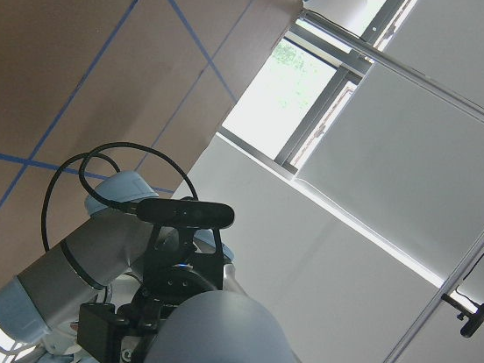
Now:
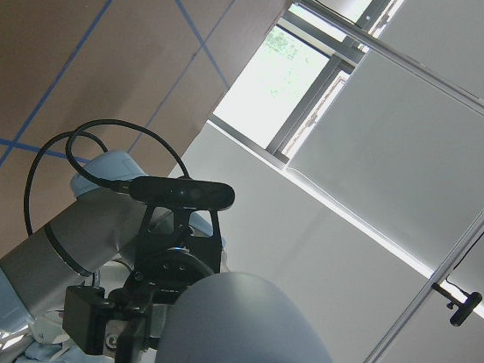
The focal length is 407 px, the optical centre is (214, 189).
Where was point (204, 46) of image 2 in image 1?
[211, 63]
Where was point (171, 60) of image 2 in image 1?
[179, 77]
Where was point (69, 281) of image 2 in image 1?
[84, 294]
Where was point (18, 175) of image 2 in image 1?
[33, 191]
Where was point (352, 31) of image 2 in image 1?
[357, 44]
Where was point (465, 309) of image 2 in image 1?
[475, 320]
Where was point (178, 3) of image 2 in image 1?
[185, 24]
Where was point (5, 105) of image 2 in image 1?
[21, 126]
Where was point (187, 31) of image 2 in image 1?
[194, 49]
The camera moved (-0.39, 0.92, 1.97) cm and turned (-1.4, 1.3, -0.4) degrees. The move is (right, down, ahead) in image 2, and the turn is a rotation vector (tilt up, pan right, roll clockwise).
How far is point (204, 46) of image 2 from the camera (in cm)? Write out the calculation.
In image 1: (211, 63)
Lens distortion: small
Without the rotation = (211, 63) rotated by (1.4, -1.3, 0.4) degrees = (203, 52)
Parallax in y = 52 - 46 = 6 px, too small to triangulate
Depth by eye ≈ 107.4 cm
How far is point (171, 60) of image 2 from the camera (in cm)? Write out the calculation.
In image 1: (179, 77)
Lens distortion: small
Without the rotation = (179, 77) rotated by (1.4, -1.3, 0.4) degrees = (170, 66)
Parallax in y = 66 - 60 = 6 px, too small to triangulate
Depth by eye ≈ 97.6 cm
